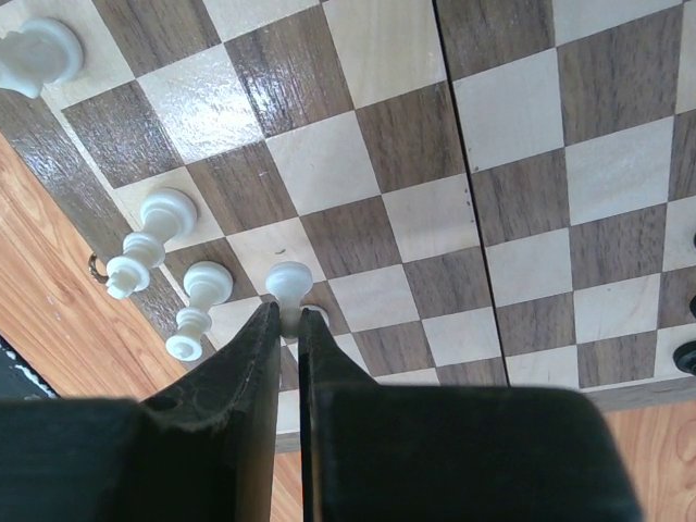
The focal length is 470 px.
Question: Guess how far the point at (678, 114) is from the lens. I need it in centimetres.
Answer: The depth is 14.2 cm.

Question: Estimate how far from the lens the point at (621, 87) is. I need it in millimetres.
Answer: Around 137 mm.

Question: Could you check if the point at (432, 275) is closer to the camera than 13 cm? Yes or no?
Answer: no

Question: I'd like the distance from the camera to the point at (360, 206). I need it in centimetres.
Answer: 16.2 cm, roughly.

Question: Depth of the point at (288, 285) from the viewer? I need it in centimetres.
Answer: I'd estimate 15.6 cm.

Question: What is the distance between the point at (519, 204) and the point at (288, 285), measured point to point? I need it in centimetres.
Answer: About 8.2 cm apart.

